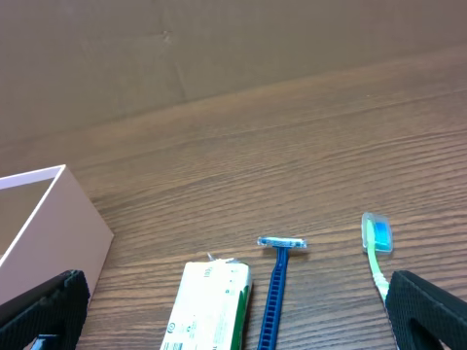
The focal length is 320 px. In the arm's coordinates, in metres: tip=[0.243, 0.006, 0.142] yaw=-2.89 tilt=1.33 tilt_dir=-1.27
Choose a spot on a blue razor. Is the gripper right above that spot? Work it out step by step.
Blue razor: pixel (284, 244)
Spot straight below the gripper: below the picture
Error right in the picture ≈ 0.015 m
Error up in the picture ≈ 0.131 m
Picture right, in the arm's axes = (cos(yaw), sin(yaw)) = (cos(-2.89), sin(-2.89)) = (-0.969, -0.249)
Picture up, in the arm's axes = (-sin(yaw), cos(yaw)) = (0.249, -0.969)
Move = error right * picture right + error up * picture up = 0.015 * (-0.969, -0.249) + 0.131 * (0.249, -0.969) = (0.018, -0.131) m
Goal = tip + move = (0.243, 0.006) + (0.018, -0.131) = (0.261, -0.125) m
Length of the move = sqrt(0.018^2 + (-0.131)^2) = 0.132 m
Lined up (within 0.02 m)? 0.132 >= 0.02, so no
